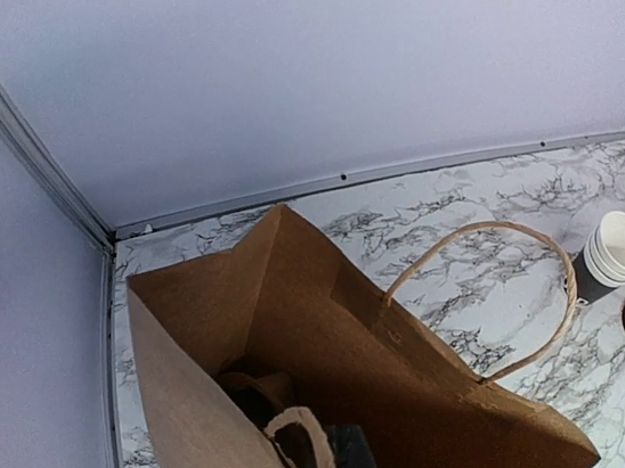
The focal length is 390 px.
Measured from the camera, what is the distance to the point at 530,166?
61.4 cm

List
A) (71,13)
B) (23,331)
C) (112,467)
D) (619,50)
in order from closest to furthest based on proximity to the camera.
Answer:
(71,13), (23,331), (112,467), (619,50)

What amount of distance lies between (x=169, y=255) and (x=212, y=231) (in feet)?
0.260

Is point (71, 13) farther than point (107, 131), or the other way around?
point (107, 131)

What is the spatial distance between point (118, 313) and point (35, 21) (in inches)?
16.55

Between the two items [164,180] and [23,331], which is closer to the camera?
[23,331]

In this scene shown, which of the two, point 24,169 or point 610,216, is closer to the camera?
point 610,216

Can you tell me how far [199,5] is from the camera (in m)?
0.362

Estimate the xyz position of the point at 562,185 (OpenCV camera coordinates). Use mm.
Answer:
(447, -91, 586)

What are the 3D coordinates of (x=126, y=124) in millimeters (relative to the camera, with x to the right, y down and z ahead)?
(-255, -148, 470)

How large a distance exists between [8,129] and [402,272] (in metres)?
0.578

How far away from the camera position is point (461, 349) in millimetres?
461

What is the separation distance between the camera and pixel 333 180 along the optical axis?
0.638m

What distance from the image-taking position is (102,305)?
1.844ft

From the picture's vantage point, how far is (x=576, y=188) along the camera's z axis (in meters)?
0.581

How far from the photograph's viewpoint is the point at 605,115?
620mm

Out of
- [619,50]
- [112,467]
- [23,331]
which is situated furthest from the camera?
[619,50]

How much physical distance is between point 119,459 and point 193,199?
421 millimetres

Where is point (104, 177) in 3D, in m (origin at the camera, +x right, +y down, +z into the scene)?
(-0.323, -0.088, 0.535)

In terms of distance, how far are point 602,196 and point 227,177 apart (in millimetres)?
668

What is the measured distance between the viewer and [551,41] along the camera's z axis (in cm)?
46.2

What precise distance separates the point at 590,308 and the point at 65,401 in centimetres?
76.2

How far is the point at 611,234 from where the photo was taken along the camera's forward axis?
1.306 feet
